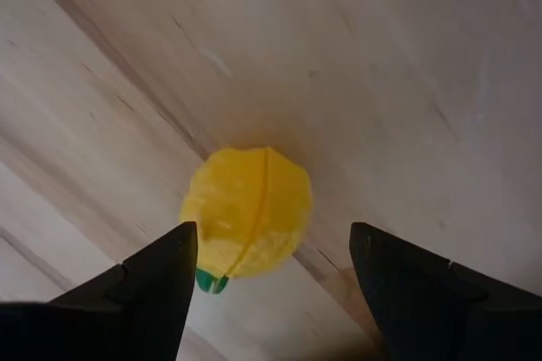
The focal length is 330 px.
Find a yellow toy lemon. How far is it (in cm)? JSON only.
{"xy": [248, 215], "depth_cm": 10.6}
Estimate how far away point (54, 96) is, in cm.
14.8
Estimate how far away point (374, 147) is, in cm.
13.0
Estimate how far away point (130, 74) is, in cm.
13.6
